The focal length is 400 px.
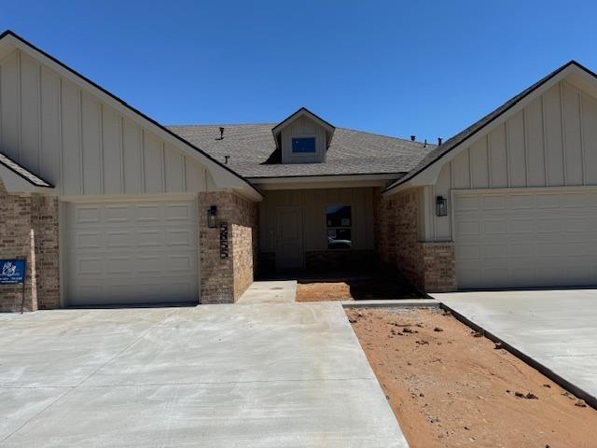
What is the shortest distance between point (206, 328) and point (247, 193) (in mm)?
4818

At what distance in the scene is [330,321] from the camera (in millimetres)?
7133

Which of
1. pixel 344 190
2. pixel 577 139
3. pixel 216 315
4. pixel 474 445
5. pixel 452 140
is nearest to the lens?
pixel 474 445

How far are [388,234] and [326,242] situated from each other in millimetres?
3014

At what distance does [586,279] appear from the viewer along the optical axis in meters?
9.81

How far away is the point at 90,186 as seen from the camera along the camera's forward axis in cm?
897

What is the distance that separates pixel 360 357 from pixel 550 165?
7.67 meters

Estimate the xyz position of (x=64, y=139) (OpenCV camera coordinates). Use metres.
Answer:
(-5.30, -1.91, 8.98)

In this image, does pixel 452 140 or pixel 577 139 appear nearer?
pixel 577 139

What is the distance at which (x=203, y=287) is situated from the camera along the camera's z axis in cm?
889

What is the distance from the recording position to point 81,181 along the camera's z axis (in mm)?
8969

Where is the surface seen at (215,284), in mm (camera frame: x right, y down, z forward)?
(-1850, 1348, 8875)

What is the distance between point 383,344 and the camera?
19.5 feet

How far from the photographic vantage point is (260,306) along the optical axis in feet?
28.3

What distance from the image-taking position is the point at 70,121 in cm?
897

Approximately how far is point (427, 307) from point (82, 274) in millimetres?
7830

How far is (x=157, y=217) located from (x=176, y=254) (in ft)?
3.22

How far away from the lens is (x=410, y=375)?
4.74 metres

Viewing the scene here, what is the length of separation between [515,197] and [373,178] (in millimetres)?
3882

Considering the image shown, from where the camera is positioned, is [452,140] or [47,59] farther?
[452,140]

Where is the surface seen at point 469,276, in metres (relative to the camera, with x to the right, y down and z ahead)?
(4.25, 1.31, 9.84)

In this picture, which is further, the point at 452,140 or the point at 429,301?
the point at 452,140

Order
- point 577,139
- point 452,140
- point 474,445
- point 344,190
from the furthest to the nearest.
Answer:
1. point 344,190
2. point 452,140
3. point 577,139
4. point 474,445
